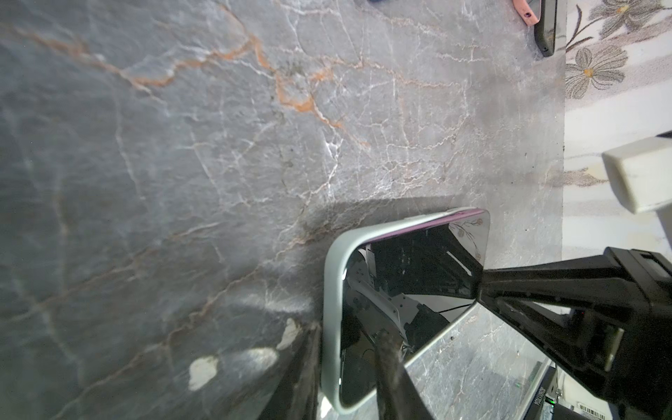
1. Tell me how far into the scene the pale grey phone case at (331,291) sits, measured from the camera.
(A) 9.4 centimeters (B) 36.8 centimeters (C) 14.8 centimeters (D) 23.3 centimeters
A
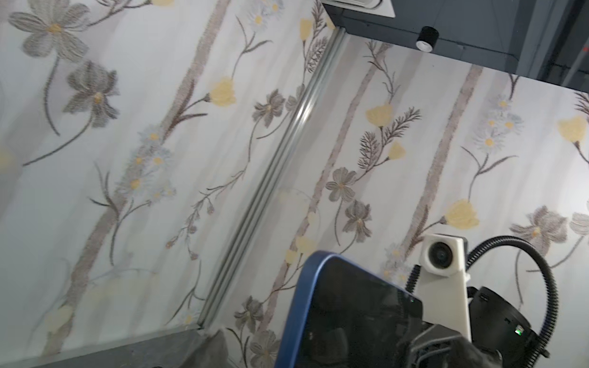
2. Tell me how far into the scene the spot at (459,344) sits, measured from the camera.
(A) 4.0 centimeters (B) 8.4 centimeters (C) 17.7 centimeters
B
